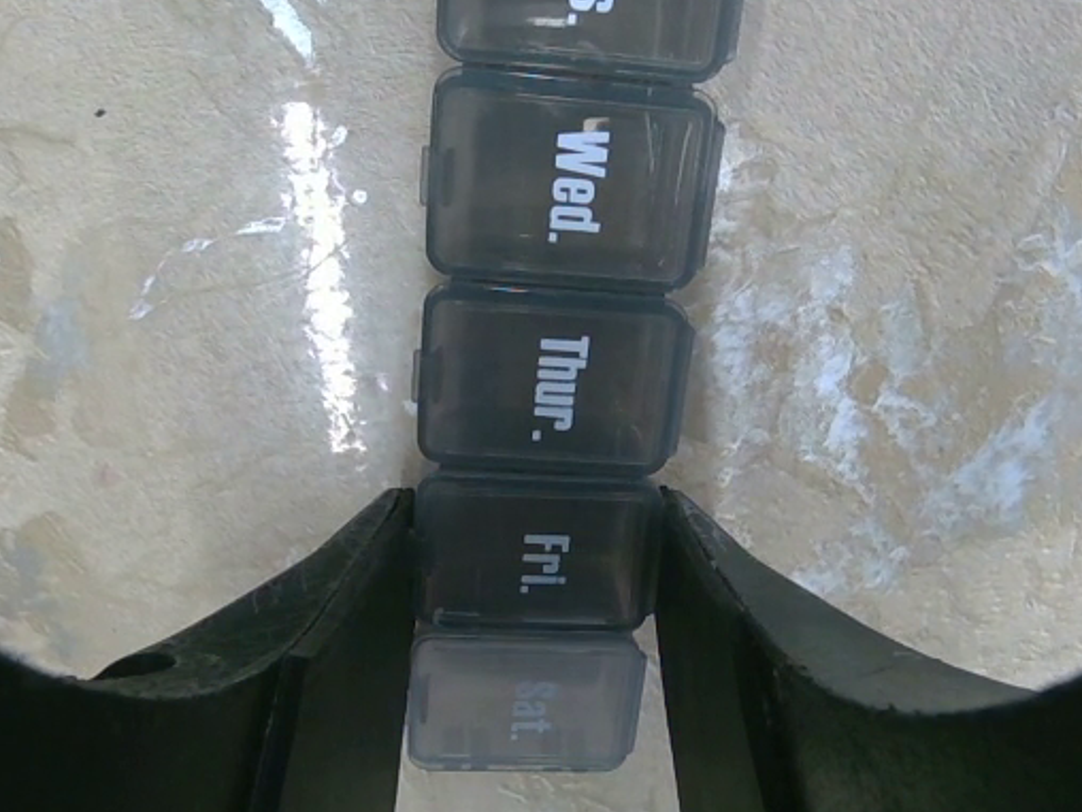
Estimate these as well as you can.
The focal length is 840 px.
the lid located at (563, 180) width across	27 millimeters.
the organiser located at (535, 382) maximum length	39 millimeters.
the organiser located at (535, 382)_width	26 millimeters.
the lid located at (563, 180) longest dimension	40 millimeters.
